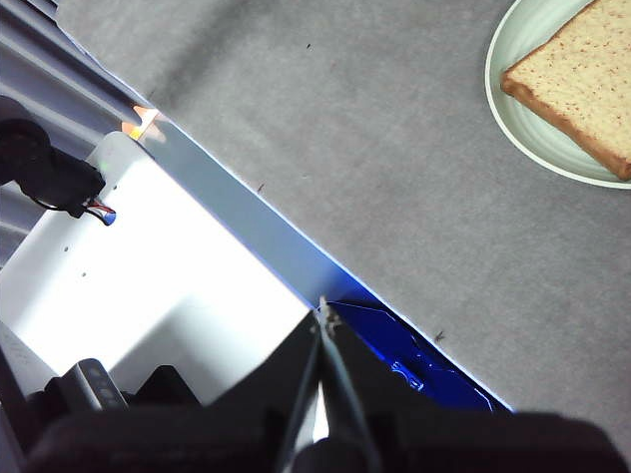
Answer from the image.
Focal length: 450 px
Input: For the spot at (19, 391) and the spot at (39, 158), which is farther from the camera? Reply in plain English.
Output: The spot at (39, 158) lies farther out.
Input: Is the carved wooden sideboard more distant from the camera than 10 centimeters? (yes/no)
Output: No carved wooden sideboard in view, so I can't say.
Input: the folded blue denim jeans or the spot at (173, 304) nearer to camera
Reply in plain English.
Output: I'd need a view that shows the folded blue denim jeans, and this one doesn't.
